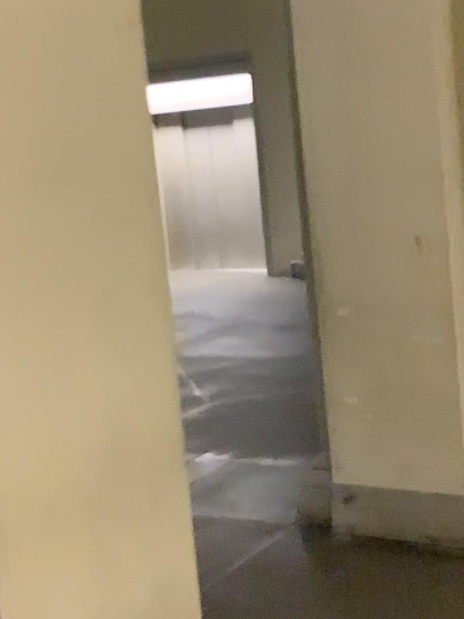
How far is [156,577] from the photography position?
7.16 ft

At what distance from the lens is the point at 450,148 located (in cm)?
392

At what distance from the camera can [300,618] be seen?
3.69m

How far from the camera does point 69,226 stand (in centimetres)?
198

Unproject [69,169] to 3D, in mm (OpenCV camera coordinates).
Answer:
(-287, -247, 1976)

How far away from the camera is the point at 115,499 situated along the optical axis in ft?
6.83

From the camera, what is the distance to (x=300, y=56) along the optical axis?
13.4 feet

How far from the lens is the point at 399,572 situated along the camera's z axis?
13.1ft

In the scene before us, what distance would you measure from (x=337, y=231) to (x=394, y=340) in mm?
454

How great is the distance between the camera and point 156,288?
7.13ft

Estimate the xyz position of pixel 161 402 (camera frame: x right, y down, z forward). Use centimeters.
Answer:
(-14, 18, 218)

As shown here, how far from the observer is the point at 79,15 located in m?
1.99

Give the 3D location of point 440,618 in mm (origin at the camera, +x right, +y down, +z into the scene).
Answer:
(665, 984, 3558)
